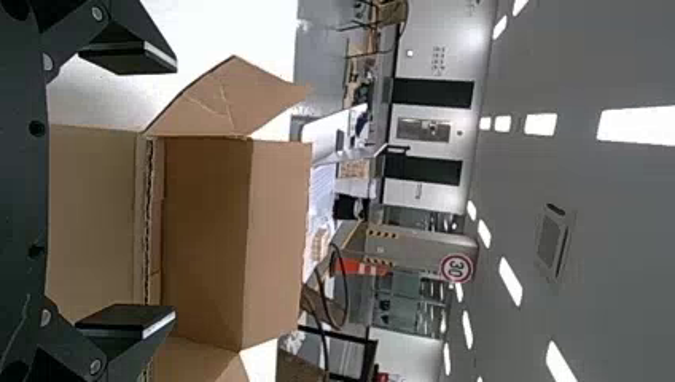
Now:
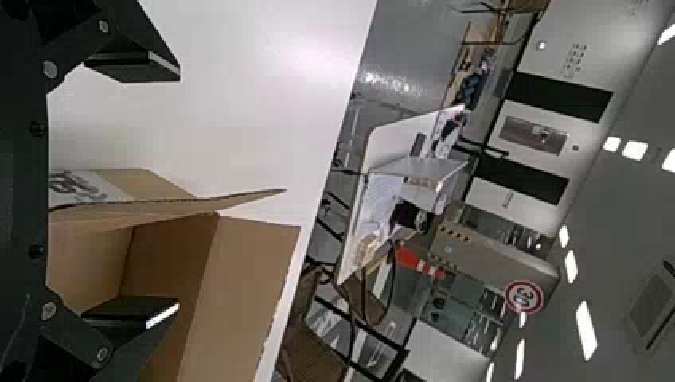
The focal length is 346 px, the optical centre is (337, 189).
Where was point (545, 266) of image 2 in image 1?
[465, 240]
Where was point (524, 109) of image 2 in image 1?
[410, 108]
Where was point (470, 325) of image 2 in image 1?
[417, 316]
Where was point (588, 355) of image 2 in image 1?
[518, 301]
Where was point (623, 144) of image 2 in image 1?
[493, 121]
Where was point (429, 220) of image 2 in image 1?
[365, 207]
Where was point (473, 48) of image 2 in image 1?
[356, 61]
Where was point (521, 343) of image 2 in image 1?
[464, 314]
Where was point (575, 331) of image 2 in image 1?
[502, 285]
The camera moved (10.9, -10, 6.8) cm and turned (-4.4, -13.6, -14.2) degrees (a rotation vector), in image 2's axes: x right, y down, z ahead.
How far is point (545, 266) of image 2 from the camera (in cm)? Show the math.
Match in image 1: (465, 240)
Lens distortion: small
Without the rotation = (465, 240) rotated by (4.4, 13.6, 14.2) degrees = (550, 262)
Parallax in x = 550 - 545 = 5 px, too small to triangulate
Estimated depth ≈ 751.2 cm
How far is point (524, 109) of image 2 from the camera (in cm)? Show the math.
Match in image 1: (410, 108)
Lens distortion: small
Without the rotation = (410, 108) rotated by (4.4, 13.6, 14.2) degrees = (528, 104)
Parallax in y = 104 - 109 = -5 px, too small to triangulate
Estimated depth ≈ 943.3 cm
